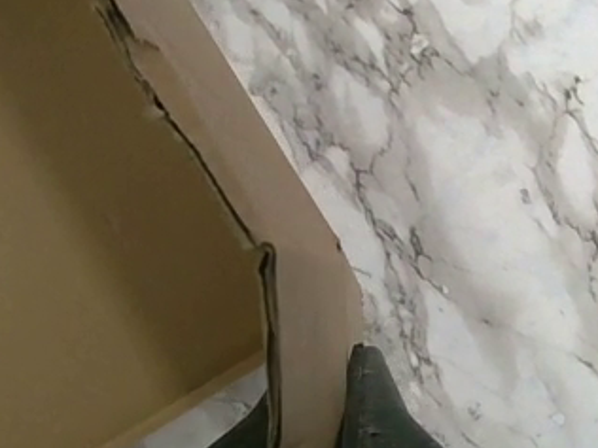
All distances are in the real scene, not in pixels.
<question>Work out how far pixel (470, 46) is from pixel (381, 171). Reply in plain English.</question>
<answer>That's roughly 3.2 inches.</answer>
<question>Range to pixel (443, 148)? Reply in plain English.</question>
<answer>That's 15.4 inches.</answer>
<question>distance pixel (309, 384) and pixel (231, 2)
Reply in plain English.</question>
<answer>Somewhere around 12.4 inches.</answer>
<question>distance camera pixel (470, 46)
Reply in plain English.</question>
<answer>Close to 16.0 inches.</answer>
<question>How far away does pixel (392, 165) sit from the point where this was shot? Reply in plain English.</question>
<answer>Its depth is about 15.2 inches.</answer>
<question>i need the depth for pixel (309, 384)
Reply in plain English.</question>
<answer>It's roughly 4.2 inches from the lens.</answer>
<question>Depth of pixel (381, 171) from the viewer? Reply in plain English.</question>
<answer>15.1 inches.</answer>
